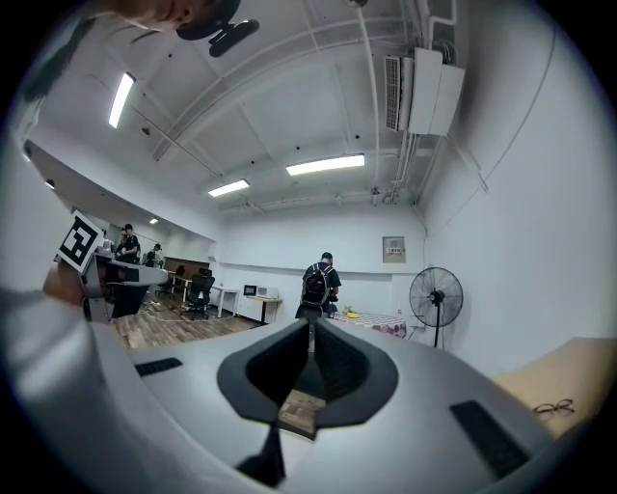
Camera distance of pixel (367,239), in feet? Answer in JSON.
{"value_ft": 9.5}
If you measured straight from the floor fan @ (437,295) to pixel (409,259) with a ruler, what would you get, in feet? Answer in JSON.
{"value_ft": 3.7}
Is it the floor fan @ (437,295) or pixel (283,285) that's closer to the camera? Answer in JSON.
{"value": "floor fan @ (437,295)"}
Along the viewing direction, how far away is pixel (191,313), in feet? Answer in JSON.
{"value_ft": 8.9}
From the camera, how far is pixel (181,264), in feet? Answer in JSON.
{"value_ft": 16.6}
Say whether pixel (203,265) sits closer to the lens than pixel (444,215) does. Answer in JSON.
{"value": false}
